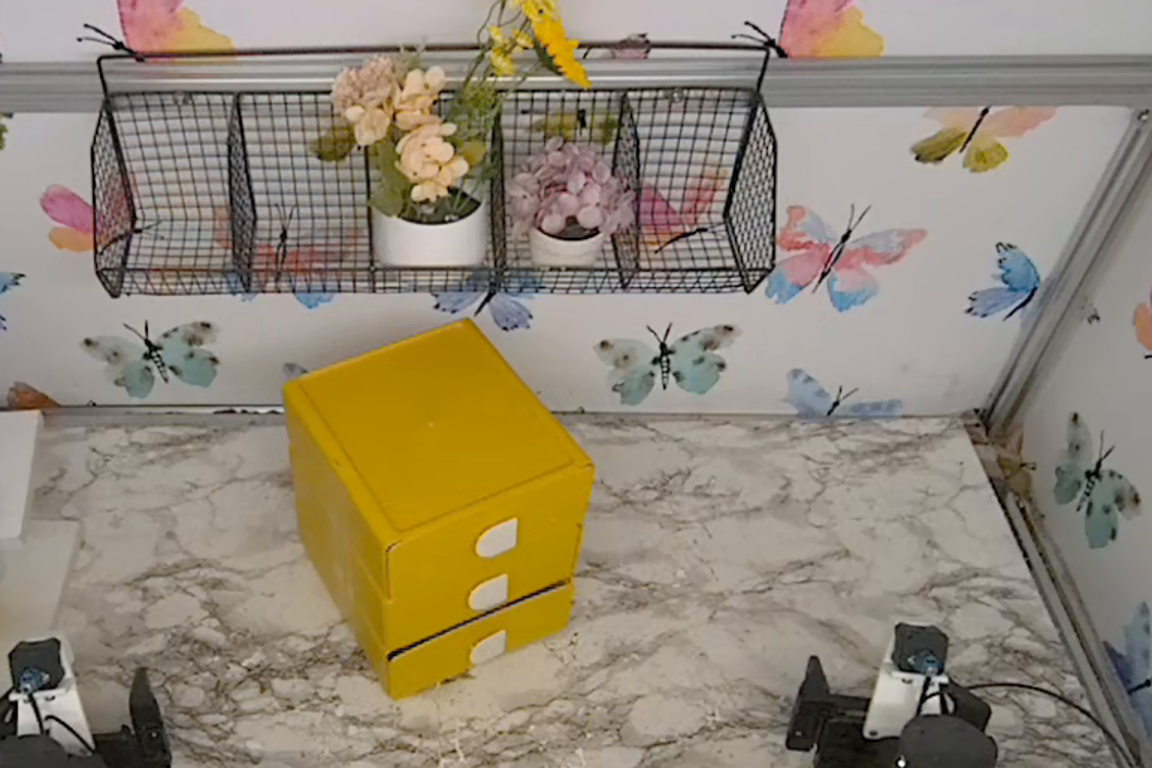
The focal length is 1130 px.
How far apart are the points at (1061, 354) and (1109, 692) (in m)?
0.349
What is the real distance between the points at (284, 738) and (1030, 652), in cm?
69.2
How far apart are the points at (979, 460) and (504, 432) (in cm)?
59.8
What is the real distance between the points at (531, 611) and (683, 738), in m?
0.175
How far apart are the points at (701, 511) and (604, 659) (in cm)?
21.7
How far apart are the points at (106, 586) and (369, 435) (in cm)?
34.7
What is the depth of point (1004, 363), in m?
1.213
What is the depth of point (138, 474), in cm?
119.1
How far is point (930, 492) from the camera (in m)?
1.178
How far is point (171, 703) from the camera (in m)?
1.016
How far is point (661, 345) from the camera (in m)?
1.206
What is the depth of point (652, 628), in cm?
106.7
